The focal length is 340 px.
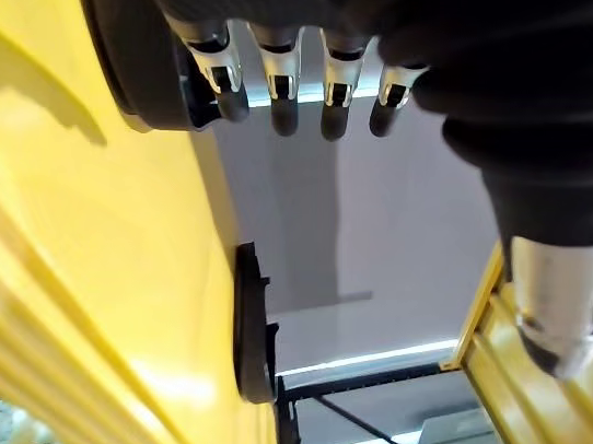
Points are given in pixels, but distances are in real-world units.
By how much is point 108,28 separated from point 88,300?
0.383ft

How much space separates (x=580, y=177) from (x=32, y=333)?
16.9 centimetres

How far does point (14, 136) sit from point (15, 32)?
44mm

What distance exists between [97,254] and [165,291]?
0.167 ft

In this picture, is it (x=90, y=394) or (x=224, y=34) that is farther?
(x=90, y=394)

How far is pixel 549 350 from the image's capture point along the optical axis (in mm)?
127

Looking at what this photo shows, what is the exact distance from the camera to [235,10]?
82 millimetres

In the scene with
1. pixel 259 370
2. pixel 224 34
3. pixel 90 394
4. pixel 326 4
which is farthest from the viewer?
pixel 259 370

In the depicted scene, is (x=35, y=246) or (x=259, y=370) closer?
(x=35, y=246)

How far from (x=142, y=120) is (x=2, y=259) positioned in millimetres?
112

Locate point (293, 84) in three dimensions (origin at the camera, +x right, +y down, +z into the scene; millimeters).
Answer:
(-1, -75, 189)

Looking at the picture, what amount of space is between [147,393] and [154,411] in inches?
0.61

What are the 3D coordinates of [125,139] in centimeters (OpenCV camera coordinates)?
(-9.0, -4.3, 18.5)

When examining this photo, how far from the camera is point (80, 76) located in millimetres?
157

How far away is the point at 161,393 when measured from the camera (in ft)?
0.63

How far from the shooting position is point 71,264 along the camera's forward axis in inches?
5.65

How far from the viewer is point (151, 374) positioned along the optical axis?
185 millimetres

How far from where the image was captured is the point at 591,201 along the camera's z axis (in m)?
0.07

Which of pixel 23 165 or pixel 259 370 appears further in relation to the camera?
pixel 259 370

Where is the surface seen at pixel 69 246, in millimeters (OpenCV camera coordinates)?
(-93, 10, 144)

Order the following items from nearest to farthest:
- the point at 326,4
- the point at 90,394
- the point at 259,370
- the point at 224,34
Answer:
1. the point at 326,4
2. the point at 224,34
3. the point at 90,394
4. the point at 259,370

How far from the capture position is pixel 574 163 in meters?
0.06

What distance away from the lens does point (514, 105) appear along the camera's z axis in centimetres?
6.1
